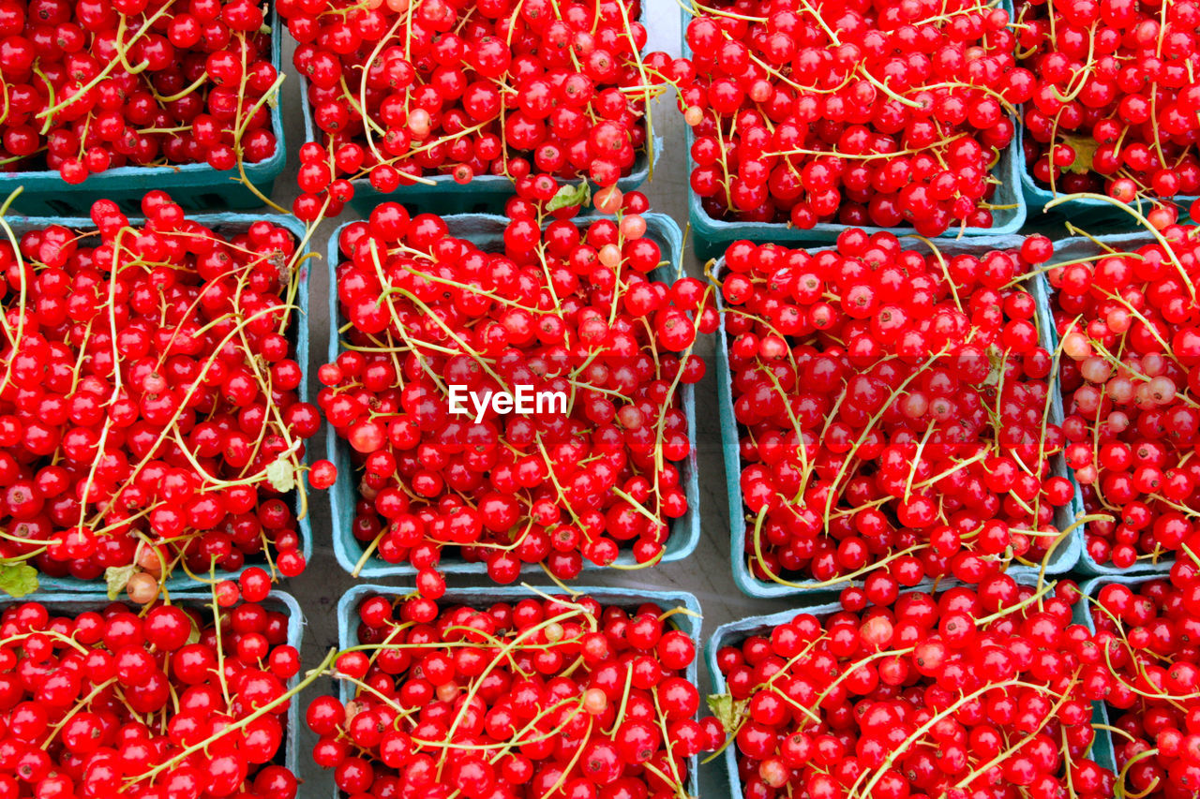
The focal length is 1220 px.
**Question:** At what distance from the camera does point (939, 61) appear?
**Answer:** Somewhere near 39.5 cm.

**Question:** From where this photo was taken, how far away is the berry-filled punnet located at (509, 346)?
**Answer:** 36.5 cm.

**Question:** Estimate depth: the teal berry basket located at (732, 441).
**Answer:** 39.5 cm from the camera.

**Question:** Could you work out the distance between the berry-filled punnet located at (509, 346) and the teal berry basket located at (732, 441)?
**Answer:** They're about 8.2 cm apart.

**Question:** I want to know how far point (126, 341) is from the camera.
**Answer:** Its depth is about 34.9 cm.

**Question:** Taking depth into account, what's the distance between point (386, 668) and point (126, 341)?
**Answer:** Approximately 12.1 cm.

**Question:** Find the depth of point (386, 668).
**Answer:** 36.4 cm from the camera.

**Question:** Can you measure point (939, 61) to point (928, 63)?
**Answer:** The distance is about 0.5 cm.

